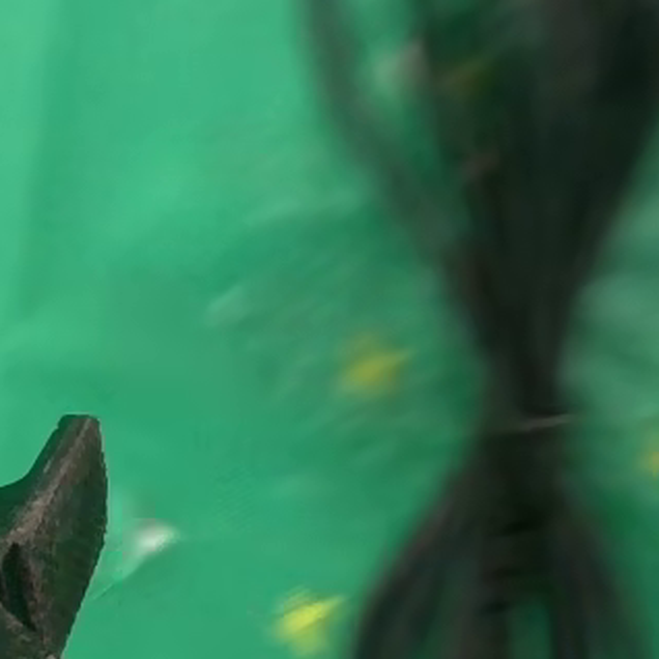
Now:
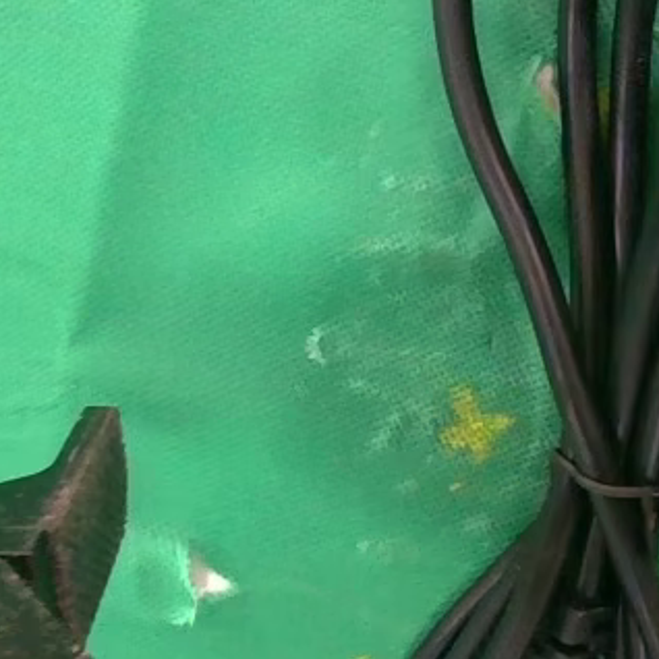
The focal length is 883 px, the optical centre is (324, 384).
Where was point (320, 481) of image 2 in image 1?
[239, 429]
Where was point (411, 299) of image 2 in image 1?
[305, 256]
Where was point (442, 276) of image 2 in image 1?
[326, 236]
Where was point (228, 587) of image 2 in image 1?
[164, 538]
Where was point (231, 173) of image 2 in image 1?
[140, 159]
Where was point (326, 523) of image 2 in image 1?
[248, 467]
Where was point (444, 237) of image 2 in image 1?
[326, 201]
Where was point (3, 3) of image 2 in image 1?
out of view
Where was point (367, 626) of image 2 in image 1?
[293, 561]
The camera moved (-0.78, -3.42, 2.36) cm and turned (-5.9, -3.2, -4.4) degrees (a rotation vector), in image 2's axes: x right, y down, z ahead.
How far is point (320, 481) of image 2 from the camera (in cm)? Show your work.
Same point in image 1: (239, 429)
Lens distortion: small
Without the rotation = (239, 429) rotated by (5.9, 3.2, 4.4) degrees = (289, 333)
Disparity in y = 333 - 481 = -148 px
Pixels from centre = 333 - 384 = -51 px
Depth = (focal length * move down - pixels from centre * move ahead) / disparity = (883 * (-3.42) - (-51) * 2.36) / (-148) = (-3019.86 - (-120.36)) / (-148) = -2899.5 / (-148) = 19.6 cm
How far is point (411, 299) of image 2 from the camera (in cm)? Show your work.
Same point in image 1: (305, 256)
Lens distortion: small
Without the rotation = (305, 256) rotated by (5.9, 3.2, 4.4) degrees = (368, 162)
Disparity in y = 162 - 299 = -137 px
Pixels from centre = 162 - 384 = -222 px
Depth = (focal length * move down - pixels from centre * move ahead) / disparity = (883 * (-3.42) - (-222) * 2.36) / (-137) = (-3019.86 - (-523.92)) / (-137) = -2495.94 / (-137) = 18.2 cm
